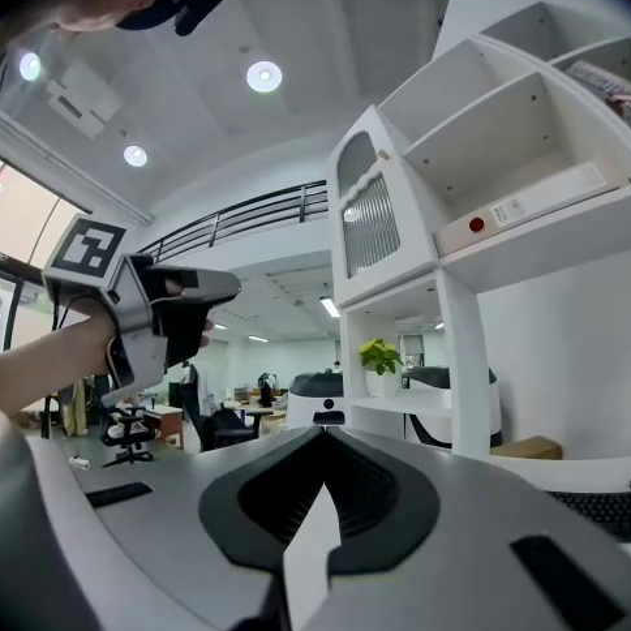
(1) narrower than 4 centimetres, the yellow-flowered plant?
Solution: No
(2) Please tell me the depth of the yellow-flowered plant as seen from the camera. [cm] Answer in a sentence.
Solution: Its depth is about 48.7 centimetres.
(3) What is the distance between the camera and the door? [cm] Tell me briefly.
Solution: Depth: 44.2 centimetres.
(4) Compute the norm of the vector from the yellow-flowered plant at pixel (378, 353) to the door at pixel (372, 220). [cm] Tell me briefly.
Solution: Roughly 33.3 centimetres in a straight line.
